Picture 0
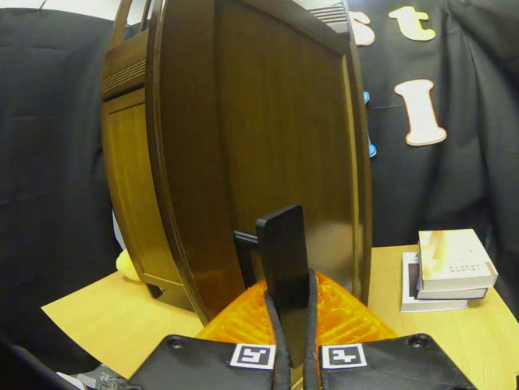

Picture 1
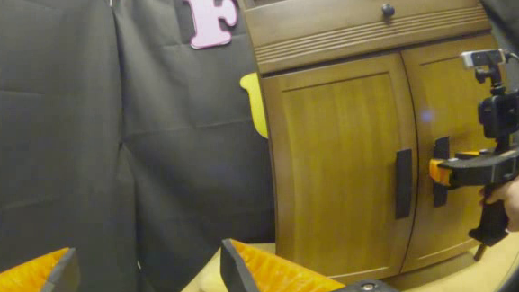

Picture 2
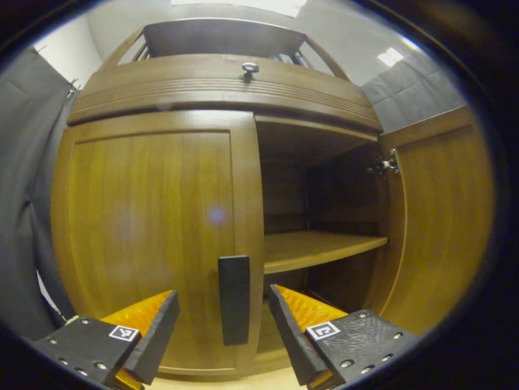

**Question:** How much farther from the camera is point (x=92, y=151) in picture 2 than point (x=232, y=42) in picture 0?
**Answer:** 0.038 meters

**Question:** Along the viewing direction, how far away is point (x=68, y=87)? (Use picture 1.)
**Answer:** 0.987 meters

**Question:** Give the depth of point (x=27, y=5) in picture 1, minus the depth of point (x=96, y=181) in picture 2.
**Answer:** 0.618 meters

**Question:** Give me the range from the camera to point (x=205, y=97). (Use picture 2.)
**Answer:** 0.235 meters

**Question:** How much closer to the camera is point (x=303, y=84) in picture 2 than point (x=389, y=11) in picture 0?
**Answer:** 0.459 meters

